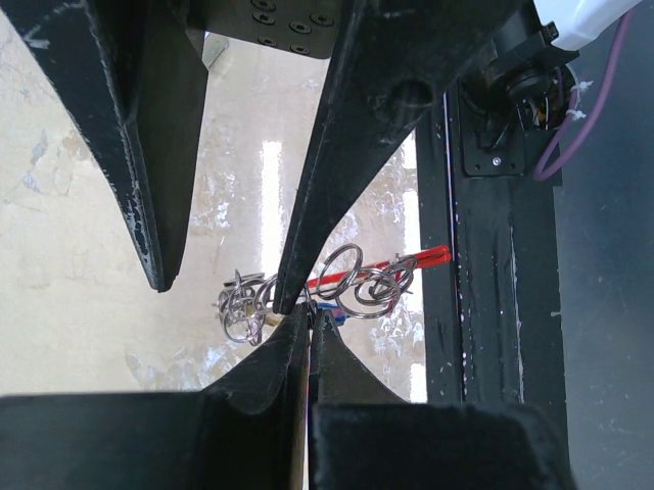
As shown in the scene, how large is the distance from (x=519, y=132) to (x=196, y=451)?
0.497 m

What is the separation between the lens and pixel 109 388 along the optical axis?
17.51 inches

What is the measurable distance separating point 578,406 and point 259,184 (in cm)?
43.7

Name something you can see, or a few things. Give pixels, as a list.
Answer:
- keyring (358, 281)

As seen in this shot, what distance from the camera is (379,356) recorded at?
0.447 m

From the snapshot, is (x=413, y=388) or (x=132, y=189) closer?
(x=132, y=189)

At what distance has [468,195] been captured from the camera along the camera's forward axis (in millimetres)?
457

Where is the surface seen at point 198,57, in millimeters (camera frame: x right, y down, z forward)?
(-38, -53, 111)

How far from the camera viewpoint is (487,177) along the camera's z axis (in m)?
0.456

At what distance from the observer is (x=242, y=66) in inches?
18.60

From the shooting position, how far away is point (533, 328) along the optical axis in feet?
1.449

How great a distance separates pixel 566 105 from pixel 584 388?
0.322 metres

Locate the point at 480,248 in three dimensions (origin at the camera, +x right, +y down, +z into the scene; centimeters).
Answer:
(16.7, 0.0, 45.2)

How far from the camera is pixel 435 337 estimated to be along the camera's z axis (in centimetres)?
45.1

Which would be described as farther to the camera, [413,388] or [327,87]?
[413,388]

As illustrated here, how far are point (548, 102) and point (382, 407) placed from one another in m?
0.525

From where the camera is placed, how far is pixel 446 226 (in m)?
0.460

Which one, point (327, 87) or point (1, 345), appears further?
point (1, 345)
